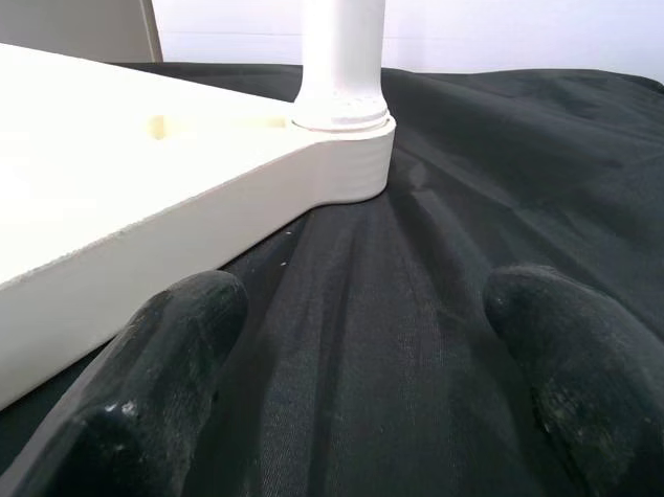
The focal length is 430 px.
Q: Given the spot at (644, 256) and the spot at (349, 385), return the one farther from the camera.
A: spot at (644, 256)
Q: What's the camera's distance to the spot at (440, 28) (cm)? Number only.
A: 42.3
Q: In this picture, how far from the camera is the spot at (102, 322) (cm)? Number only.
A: 11.4
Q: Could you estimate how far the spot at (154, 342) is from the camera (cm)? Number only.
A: 6.7
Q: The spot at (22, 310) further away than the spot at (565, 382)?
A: Yes.
